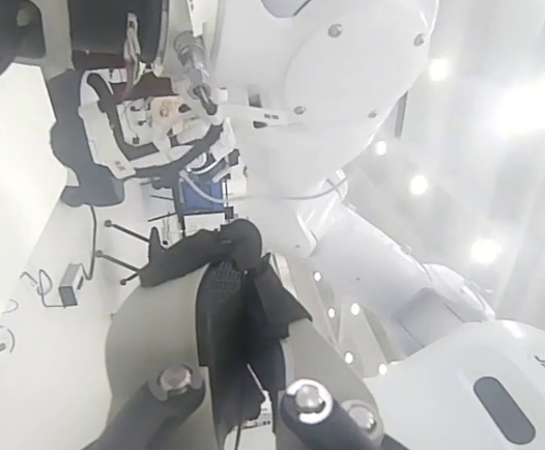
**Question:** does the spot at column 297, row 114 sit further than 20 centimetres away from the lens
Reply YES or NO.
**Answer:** YES

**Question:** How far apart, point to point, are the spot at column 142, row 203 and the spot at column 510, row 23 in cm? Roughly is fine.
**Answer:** 396 centimetres

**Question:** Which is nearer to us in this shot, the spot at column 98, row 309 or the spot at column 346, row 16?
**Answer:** The spot at column 346, row 16

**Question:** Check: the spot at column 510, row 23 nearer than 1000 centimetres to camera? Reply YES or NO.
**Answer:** YES

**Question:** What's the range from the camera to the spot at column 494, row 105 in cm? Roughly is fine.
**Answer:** 500 centimetres

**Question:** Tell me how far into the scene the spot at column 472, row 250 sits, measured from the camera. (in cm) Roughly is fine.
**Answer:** 523 centimetres

